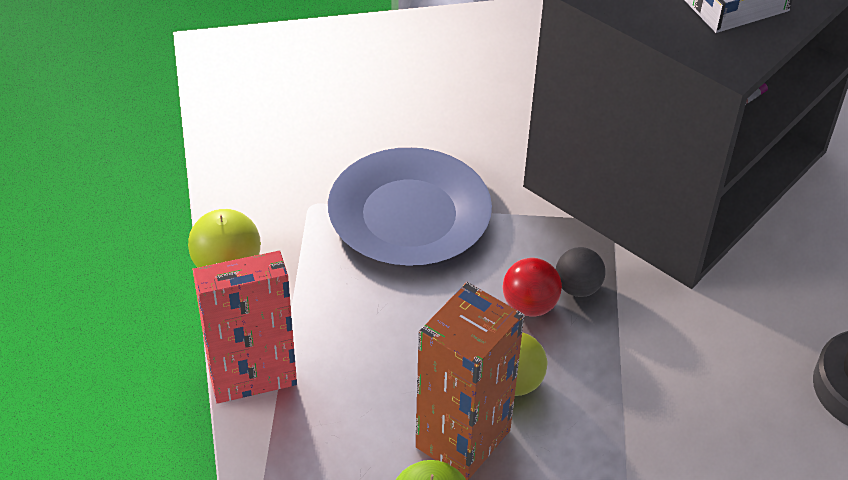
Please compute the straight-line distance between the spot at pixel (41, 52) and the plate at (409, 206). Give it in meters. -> My estimate is 1.8 m.
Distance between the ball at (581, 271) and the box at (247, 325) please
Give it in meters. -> I'd say 0.4 m.
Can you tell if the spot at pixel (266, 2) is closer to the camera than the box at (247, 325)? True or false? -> false
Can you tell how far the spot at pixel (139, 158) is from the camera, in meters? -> The depth is 2.9 m.
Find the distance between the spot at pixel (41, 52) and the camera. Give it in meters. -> It's roughly 3.1 m from the lens.
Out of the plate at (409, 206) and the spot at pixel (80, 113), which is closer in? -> Should be the plate at (409, 206).
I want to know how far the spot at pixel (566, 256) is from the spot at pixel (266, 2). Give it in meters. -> About 1.9 m apart.
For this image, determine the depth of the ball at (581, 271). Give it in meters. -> The camera is 1.5 m from the ball at (581, 271).
